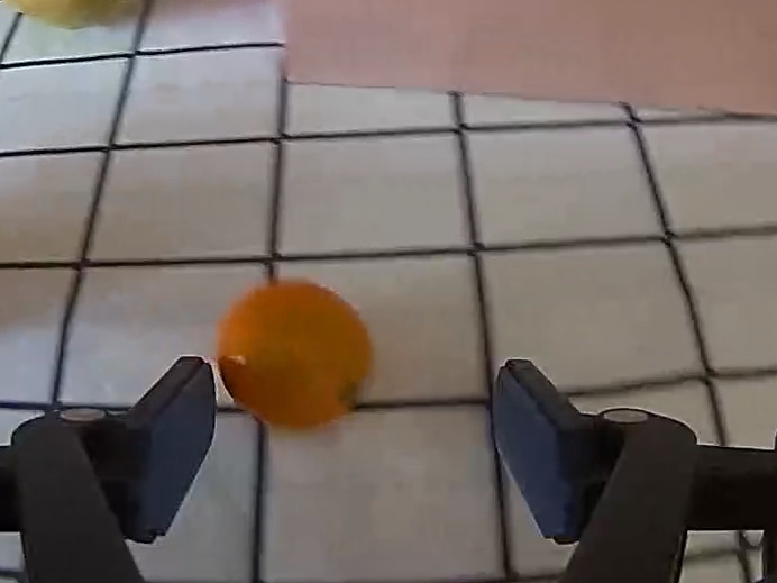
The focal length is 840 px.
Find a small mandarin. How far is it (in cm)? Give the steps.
Pixel: (294, 352)
Edges: (228, 307), (357, 399)
Size in the image = sqrt((357 - 228)**2 + (399 - 307)**2) = 158 px
True size ~ 3.2 cm
Depth = focal length * true size / size in the image = 840 * 3.2 / 158 = 17.0 cm
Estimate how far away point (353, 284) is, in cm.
19.2
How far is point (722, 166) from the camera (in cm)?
20.8
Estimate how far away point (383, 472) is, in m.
0.161
